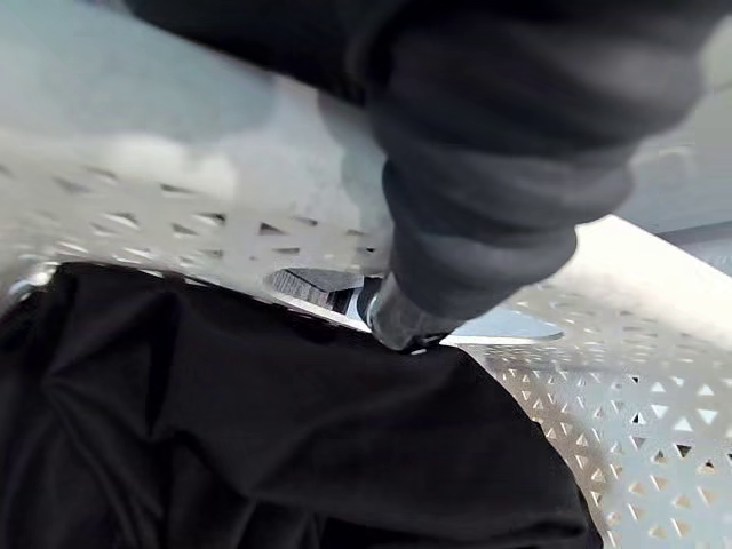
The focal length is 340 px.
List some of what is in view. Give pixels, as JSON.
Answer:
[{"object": "black cloth", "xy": [230, 435]}]

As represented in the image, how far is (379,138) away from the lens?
6.0cm

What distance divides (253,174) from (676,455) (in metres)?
0.227

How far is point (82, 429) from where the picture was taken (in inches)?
5.01

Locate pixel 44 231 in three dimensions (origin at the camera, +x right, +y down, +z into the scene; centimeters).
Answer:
(-9.9, -1.6, 10.4)

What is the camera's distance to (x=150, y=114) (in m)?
0.061

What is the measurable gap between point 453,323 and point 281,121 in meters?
0.064

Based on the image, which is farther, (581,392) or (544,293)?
(581,392)

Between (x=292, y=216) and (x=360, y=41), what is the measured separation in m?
0.036

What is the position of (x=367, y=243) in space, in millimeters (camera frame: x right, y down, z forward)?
(-2, -10, 82)

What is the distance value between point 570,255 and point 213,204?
0.075m

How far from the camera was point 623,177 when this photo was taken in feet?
0.187

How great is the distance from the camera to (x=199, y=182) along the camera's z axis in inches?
2.66

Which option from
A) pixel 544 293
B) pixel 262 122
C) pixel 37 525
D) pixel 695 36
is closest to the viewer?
pixel 695 36

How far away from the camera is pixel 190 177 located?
6.7 centimetres

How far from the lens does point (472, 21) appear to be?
40 mm

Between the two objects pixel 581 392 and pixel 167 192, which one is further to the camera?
pixel 581 392

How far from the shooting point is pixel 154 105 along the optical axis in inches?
2.38
